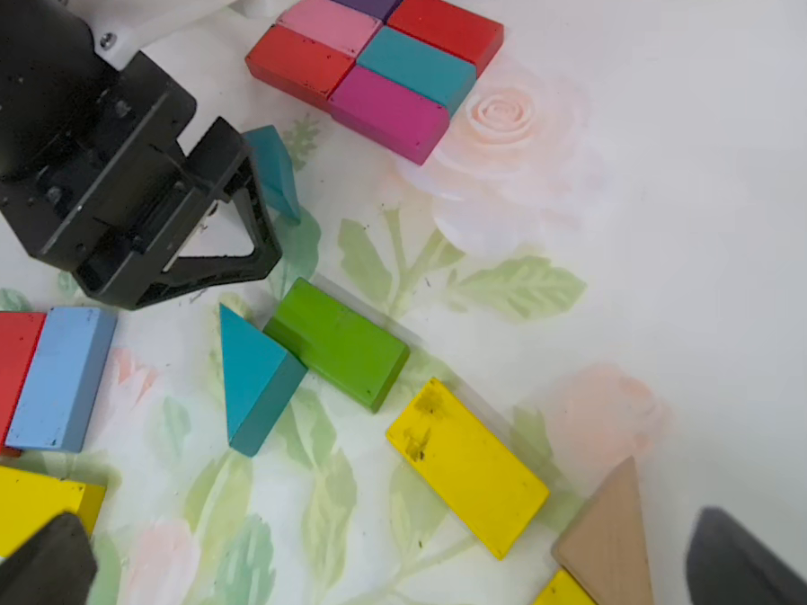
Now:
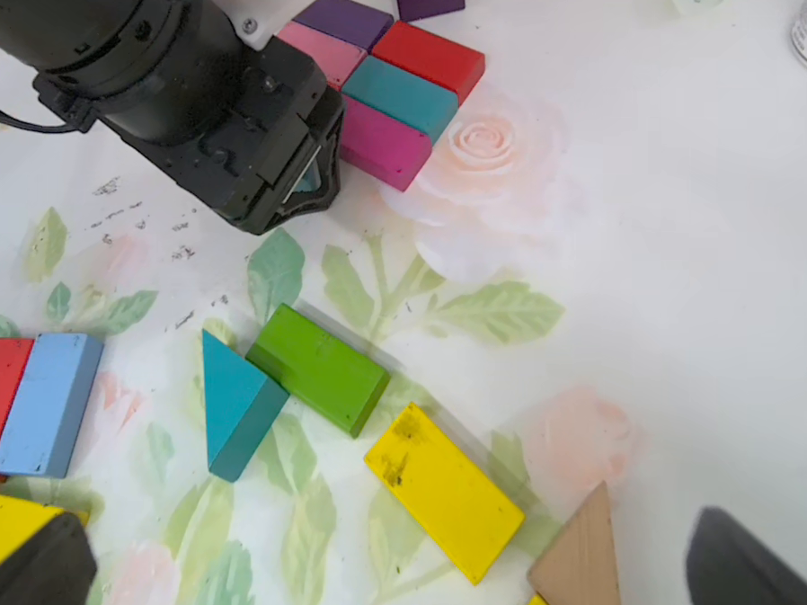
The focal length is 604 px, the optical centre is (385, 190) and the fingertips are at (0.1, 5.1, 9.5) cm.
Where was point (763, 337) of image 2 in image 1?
[789, 313]
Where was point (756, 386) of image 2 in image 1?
[782, 362]
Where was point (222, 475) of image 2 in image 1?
[241, 450]
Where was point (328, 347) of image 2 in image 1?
[347, 322]
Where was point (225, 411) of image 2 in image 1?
[244, 385]
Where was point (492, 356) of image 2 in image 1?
[513, 331]
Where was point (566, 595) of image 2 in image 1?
[592, 569]
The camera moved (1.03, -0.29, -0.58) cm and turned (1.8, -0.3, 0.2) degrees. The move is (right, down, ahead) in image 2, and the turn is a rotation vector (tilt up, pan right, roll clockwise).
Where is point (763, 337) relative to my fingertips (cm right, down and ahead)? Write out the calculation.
Same point in image 1: (789, 313)
Lens distortion: small
Without the rotation = (789, 313) rotated by (-1.8, 0.3, -0.2) degrees = (797, 332)
Disparity in x = 797 - 763 = 34 px
Pixels from centre = 797 - 385 = 412 px
Depth = (focal length * move right - pixels from centre * move ahead) / disparity = (604 * 1.03 - 412 * (-0.58)) / 34 = (622.12 - (-238.96)) / 34 = 861.08 / 34 = 25.3 cm
Right of the camera ≈ 15.8 cm
Down from the camera ≈ 5.7 cm
From the fingertips = (right, down, depth) - fingertips = (15.8, 5.7, 25.3) - (0.1, 5.1, 9.5) = (15.7, 0.6, 15.8) cm
If I closed now, would that point be between the fingertips? no
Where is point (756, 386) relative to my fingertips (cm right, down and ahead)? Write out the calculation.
Same point in image 1: (782, 362)
Lens distortion: small
Without the rotation = (782, 362) rotated by (-1.8, 0.3, -0.2) degrees = (791, 382)
Disparity in x = 791 - 756 = 35 px
Pixels from centre = 791 - 385 = 406 px
Depth = (focal length * move right - pixels from centre * move ahead) / disparity = (604 * 1.03 - 406 * (-0.58)) / 35 = (622.12 - (-235.48)) / 35 = 857.6 / 35 = 24.5 cm
Right of the camera ≈ 15.1 cm
Down from the camera ≈ 7.4 cm
From the fingertips = (right, down, depth) - fingertips = (15.1, 7.4, 24.5) - (0.1, 5.1, 9.5) = (15.0, 2.3, 15.0) cm
If I closed now, would that point be between the fingertips? no
